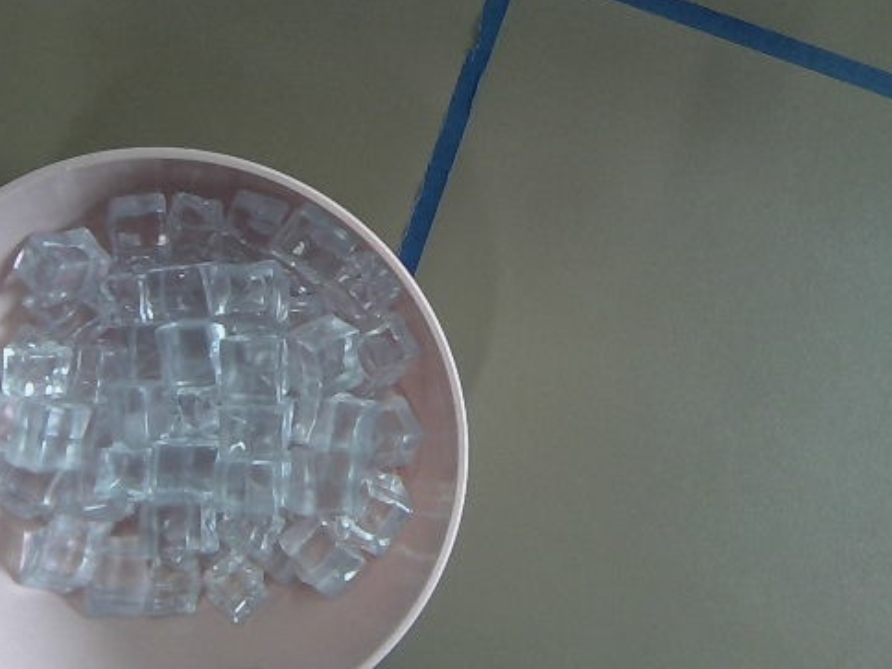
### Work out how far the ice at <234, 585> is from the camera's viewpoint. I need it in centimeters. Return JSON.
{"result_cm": 33.9}

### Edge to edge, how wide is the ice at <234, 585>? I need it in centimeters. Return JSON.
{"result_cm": 2.4}

